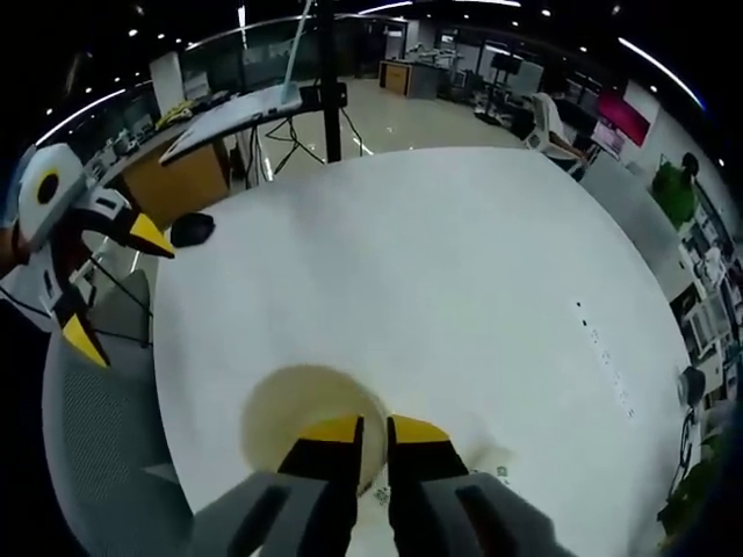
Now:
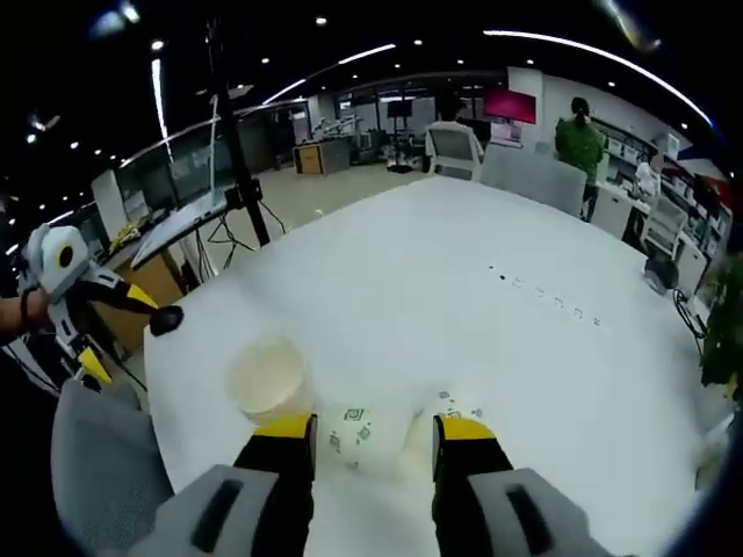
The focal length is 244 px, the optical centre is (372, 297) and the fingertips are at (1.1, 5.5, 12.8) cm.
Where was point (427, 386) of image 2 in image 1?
[477, 434]
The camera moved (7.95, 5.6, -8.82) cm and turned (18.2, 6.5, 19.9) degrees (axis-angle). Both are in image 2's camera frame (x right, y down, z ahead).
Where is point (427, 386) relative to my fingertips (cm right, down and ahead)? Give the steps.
In image 1: (477, 434)
Lens distortion: too large to triangulate
Estimated depth ≈ 25.8 cm
Right of the camera ≈ 6.2 cm
Down from the camera ≈ 10.1 cm
From the fingertips = (right, down, depth) - fingertips = (6.2, 10.1, 25.8) - (1.1, 5.5, 12.8) = (5.1, 4.6, 13.0) cm
Between the fingers? no
